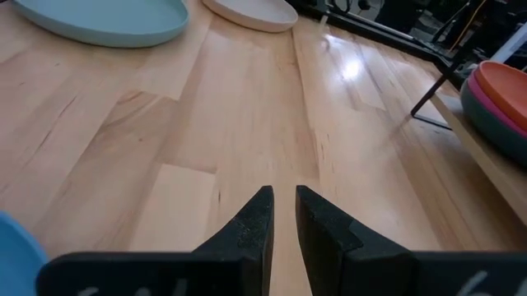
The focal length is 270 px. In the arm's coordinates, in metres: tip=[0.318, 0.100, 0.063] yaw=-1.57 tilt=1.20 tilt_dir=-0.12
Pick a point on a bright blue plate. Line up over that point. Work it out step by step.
Bright blue plate: at (107, 23)
Where the gripper would land: (239, 272)
Offset right in the image ≈ -0.175 m
Offset up in the image ≈ 0.249 m
Image right, in the arm's axes = (cos(yaw), sin(yaw)) = (cos(-1.57), sin(-1.57)) = (0.001, -1.000)
Image up, in the arm's axes = (-sin(yaw), cos(yaw)) = (1.000, 0.001)
Move = offset right × image right + offset up × image up = -0.175 × (0.001, -1.000) + 0.249 × (1.000, 0.001) = (0.249, 0.175) m
New position = tip + move = (0.318, 0.100) + (0.249, 0.175) = (0.567, 0.275) m
Distance to move = √(0.249² + 0.175²) = 0.304 m
Lined up already (within 0.02 m)? 0.304 ≥ 0.02, so no
